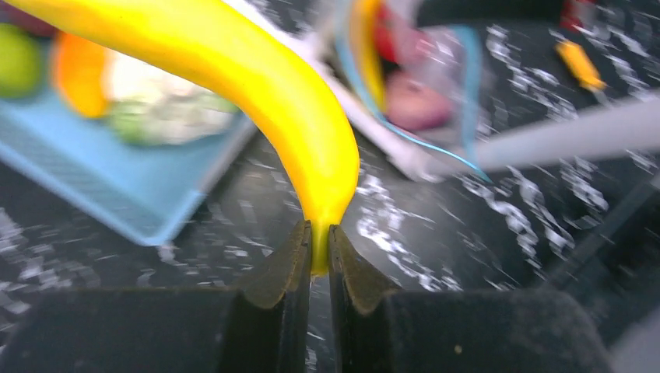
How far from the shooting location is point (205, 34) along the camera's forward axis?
125mm

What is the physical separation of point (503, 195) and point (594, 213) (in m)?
0.14

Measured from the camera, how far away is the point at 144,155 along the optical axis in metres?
0.37

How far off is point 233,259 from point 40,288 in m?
0.20

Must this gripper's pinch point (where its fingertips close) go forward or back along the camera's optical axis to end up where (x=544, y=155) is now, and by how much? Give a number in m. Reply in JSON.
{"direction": "forward", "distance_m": 0.062}

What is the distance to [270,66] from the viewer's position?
133 mm

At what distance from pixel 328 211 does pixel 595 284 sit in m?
0.49

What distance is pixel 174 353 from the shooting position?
3.0cm

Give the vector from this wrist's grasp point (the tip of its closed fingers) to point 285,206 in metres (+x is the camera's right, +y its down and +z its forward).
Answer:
(-0.043, 0.002, 0.245)

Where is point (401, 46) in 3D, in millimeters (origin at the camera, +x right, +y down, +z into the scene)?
(77, -144, 335)

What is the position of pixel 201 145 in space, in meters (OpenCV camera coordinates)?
(-0.137, -0.050, 0.378)

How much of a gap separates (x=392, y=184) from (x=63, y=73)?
14.24 inches

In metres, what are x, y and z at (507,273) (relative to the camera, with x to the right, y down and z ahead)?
(0.237, 0.109, 0.433)

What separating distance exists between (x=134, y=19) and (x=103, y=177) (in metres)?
0.30

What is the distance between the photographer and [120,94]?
29.8 cm

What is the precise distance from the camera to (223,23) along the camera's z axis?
127 millimetres

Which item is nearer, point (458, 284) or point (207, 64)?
point (207, 64)

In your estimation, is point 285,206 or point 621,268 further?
point 621,268

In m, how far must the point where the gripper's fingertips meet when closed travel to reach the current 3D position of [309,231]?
0.02

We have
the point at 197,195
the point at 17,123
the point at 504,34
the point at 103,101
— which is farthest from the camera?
the point at 504,34

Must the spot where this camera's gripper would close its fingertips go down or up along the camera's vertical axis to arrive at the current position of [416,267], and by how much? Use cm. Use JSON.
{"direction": "down", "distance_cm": 7.9}

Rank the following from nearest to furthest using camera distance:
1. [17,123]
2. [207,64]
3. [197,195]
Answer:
[207,64] → [197,195] → [17,123]

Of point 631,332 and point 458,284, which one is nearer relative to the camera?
point 458,284

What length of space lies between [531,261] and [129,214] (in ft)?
1.57

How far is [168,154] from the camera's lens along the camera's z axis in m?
0.37

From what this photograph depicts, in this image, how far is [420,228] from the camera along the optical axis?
0.42 metres

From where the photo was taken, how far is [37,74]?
0.34 m
